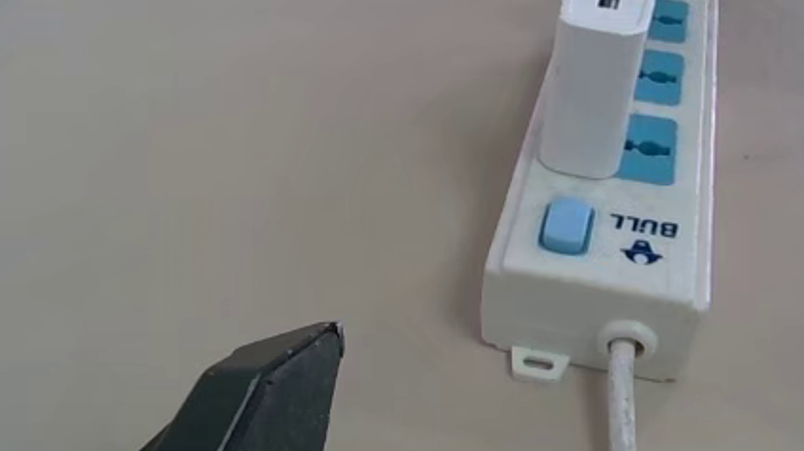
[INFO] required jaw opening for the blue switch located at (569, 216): 1.3 centimeters
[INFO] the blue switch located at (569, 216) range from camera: 19.8 centimeters
